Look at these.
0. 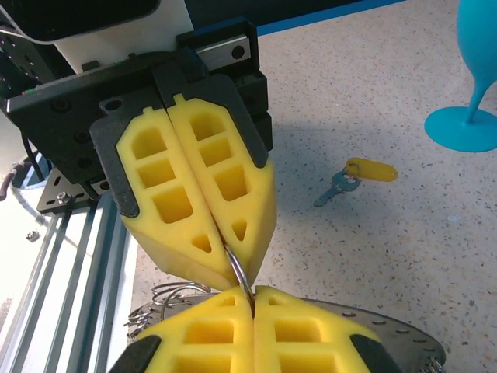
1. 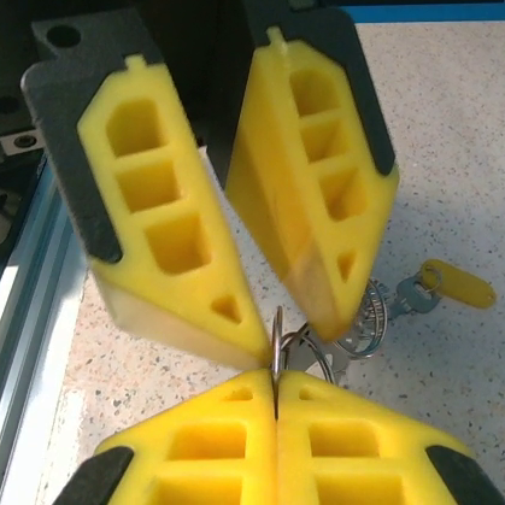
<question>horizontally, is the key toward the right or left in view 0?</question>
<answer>Right.</answer>
